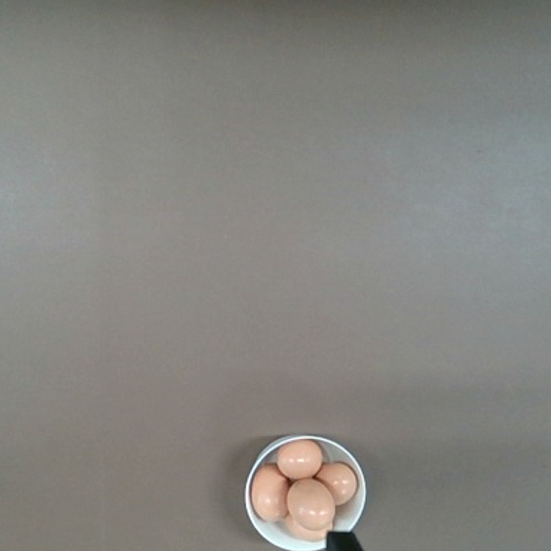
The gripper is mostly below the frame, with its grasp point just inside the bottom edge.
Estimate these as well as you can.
**Question:** So how far away from us is the white bowl at column 348, row 514 in this picture?
**Answer:** The depth is 55.0 centimeters.

**Question:** So how far away from us is the orange-brown egg at column 268, row 485 in this picture?
**Answer:** The depth is 54.4 centimeters.

**Question:** Compute the lateral displacement of the white bowl at column 348, row 514 from the center of the fingertips.
**Answer:** Estimate: 15.8 centimeters right.

**Question:** Looking at the image, how far left or right of the fingertips is the orange-brown egg at column 268, row 485?
**Answer:** About 7.8 centimeters right.

